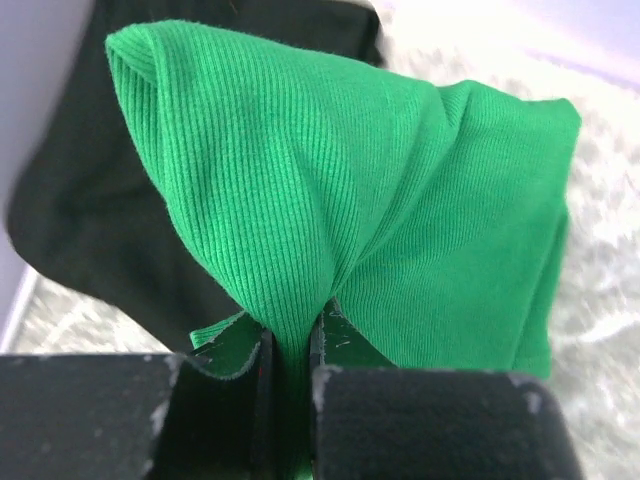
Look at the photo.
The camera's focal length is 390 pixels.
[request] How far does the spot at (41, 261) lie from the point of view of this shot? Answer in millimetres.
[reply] It's 267 millimetres away.
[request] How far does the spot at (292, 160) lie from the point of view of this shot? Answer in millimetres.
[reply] It's 94 millimetres away.
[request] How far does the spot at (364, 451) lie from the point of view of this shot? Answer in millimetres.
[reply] It's 29 millimetres away.
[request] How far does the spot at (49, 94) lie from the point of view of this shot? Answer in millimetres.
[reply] It's 281 millimetres away.
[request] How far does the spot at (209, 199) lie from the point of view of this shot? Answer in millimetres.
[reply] It's 91 millimetres away.
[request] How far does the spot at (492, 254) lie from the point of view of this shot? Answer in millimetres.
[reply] It's 176 millimetres away.
